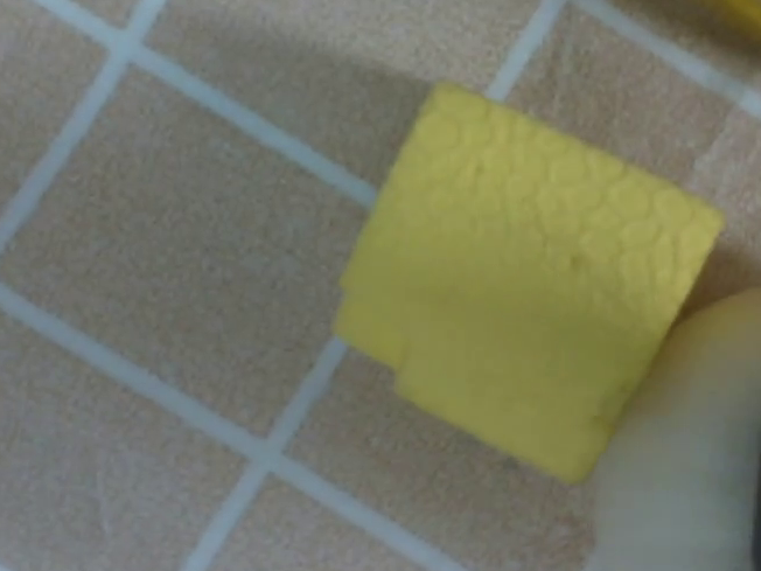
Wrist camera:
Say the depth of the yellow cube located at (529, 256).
about 0.125 meters
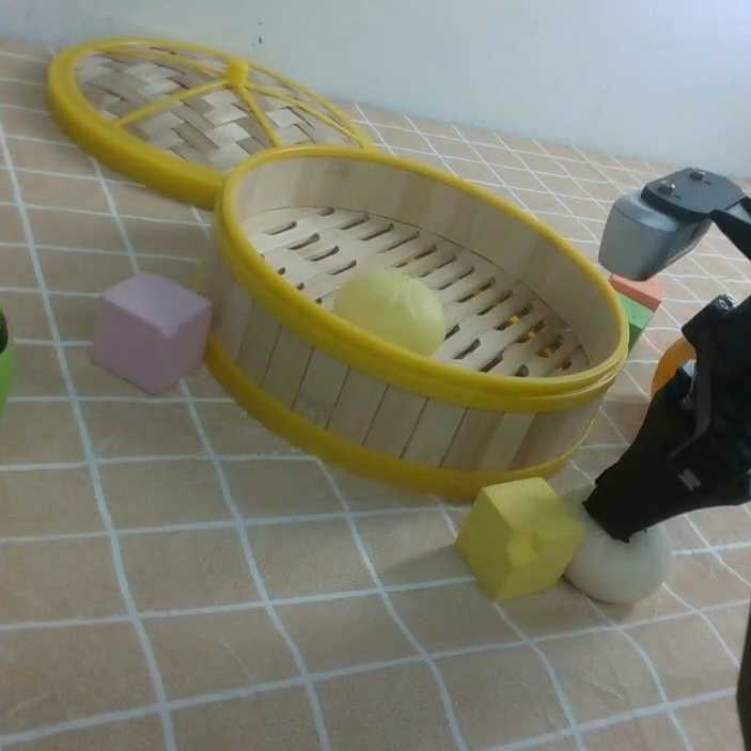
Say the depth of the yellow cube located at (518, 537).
about 0.389 meters
